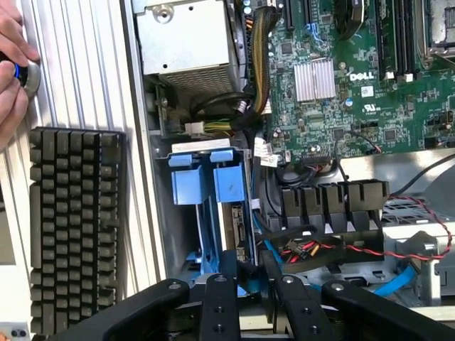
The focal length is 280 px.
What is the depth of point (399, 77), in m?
0.303
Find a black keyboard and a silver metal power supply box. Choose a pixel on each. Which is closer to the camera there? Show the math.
Black keyboard: pixel (71, 227), depth ~ 36.7 cm
Silver metal power supply box: pixel (185, 35), depth ~ 19.6 cm
Compare the depths: 19.6 < 36.7
Closer to the camera: silver metal power supply box
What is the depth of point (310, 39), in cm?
32.6
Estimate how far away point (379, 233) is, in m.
0.259
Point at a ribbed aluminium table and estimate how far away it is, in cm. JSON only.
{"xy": [78, 64], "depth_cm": 38.1}
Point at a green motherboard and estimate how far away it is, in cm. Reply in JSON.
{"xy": [341, 92], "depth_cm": 32.8}
